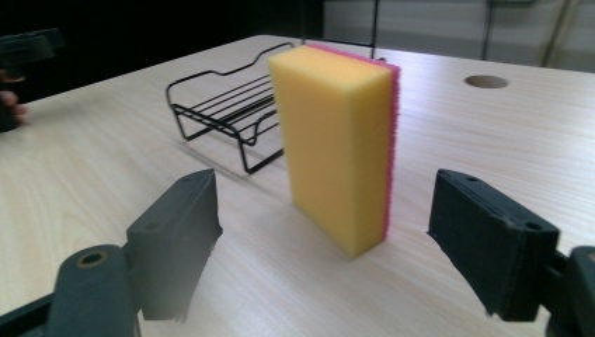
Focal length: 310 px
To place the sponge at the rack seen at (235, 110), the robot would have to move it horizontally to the left in the image.
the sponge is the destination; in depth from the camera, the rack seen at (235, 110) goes closer
